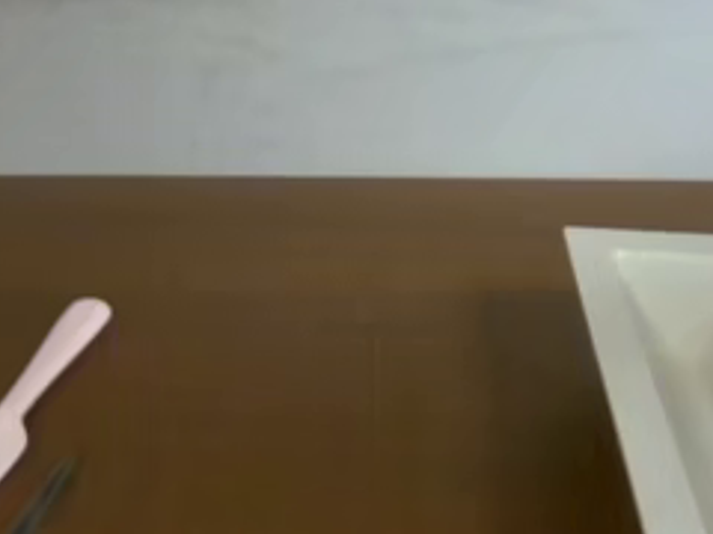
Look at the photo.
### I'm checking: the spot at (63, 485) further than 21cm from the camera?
Yes.

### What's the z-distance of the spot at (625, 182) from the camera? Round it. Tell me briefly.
Close to 62cm.

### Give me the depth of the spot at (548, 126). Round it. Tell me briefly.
Its depth is about 61cm.

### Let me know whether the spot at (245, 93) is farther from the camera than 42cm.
Yes.

